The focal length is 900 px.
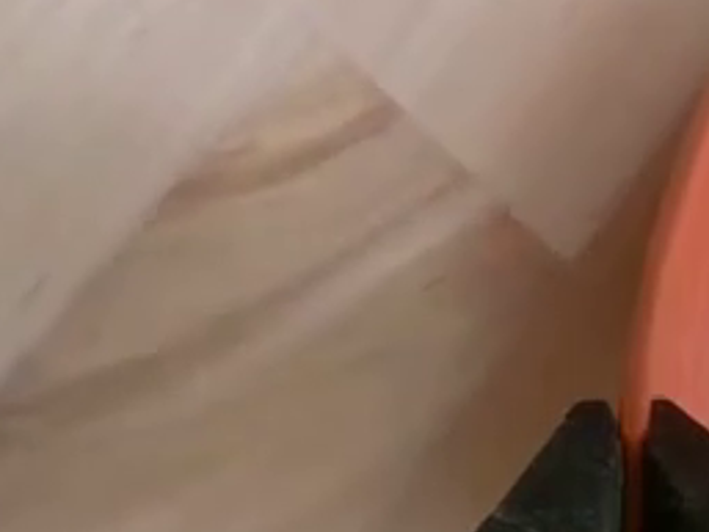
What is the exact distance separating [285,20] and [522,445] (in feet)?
0.192

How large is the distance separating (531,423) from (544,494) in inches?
1.43

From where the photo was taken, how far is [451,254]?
10.8 centimetres

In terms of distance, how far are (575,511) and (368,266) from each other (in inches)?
1.65

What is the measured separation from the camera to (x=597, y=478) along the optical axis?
0.261 feet

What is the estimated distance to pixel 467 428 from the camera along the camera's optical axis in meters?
0.111

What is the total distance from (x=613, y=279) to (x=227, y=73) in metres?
0.054

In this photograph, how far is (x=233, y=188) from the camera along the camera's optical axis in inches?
3.98

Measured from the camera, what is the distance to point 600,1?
0.361 feet

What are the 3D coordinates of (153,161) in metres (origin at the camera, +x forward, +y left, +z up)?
(0.099, 0.020, 0.011)

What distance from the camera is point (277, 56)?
10.1 cm

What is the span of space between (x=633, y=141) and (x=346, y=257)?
0.134 feet

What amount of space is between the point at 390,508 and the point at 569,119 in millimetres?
53

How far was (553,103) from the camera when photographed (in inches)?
4.32

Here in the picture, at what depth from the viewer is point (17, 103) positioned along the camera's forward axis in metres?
0.095

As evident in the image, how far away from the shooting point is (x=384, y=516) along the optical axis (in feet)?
0.357

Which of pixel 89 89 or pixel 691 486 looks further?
pixel 89 89

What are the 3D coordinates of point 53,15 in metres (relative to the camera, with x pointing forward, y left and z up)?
(0.096, 0.028, 0.025)

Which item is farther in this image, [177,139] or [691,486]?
[177,139]

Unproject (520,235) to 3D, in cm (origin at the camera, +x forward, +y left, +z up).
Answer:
(11.0, -2.1, 0.4)

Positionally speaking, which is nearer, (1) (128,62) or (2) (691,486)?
(2) (691,486)
